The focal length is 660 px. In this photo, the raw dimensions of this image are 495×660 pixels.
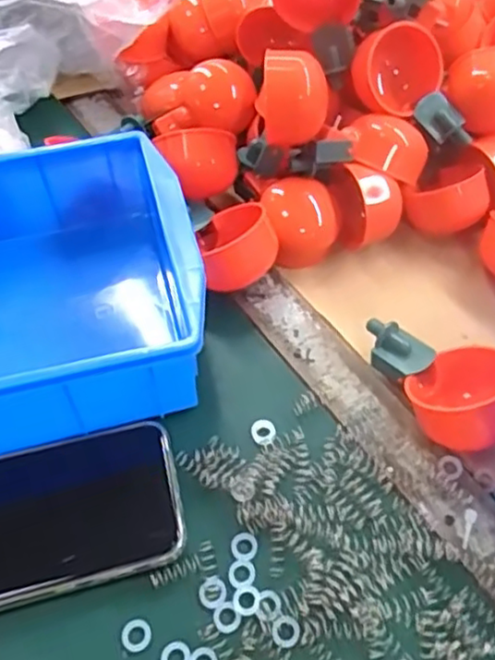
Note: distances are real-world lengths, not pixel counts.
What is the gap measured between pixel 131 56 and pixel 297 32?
0.458 ft

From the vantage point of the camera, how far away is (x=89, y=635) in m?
0.335

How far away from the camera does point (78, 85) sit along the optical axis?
0.565m

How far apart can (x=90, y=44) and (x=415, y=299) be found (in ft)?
1.018

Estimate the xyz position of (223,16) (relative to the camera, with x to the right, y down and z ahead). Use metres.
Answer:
(-0.020, -0.261, 0.524)

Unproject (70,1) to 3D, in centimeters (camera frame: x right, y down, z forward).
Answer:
(-11.7, -21.7, 42.1)

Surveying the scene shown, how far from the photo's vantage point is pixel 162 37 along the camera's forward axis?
1.737 feet

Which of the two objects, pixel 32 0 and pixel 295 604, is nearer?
pixel 295 604

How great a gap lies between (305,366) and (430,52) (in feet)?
0.816

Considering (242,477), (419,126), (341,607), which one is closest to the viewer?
(341,607)

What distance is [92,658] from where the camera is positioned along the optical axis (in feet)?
1.080

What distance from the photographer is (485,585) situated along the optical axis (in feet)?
1.097

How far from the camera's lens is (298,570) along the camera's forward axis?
1.124 ft

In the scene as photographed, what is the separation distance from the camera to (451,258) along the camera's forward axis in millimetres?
477

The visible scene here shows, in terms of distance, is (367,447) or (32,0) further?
(32,0)

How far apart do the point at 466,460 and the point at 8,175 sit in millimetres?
332

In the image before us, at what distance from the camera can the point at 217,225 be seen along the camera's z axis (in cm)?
45.4

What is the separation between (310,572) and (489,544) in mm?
98

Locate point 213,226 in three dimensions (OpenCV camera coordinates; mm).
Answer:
(-23, -72, 454)

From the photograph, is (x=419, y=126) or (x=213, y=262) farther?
(x=419, y=126)

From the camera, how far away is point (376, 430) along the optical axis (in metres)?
0.386

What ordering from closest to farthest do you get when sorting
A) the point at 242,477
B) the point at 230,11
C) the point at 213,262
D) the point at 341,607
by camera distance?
1. the point at 341,607
2. the point at 242,477
3. the point at 213,262
4. the point at 230,11

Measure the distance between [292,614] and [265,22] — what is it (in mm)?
401
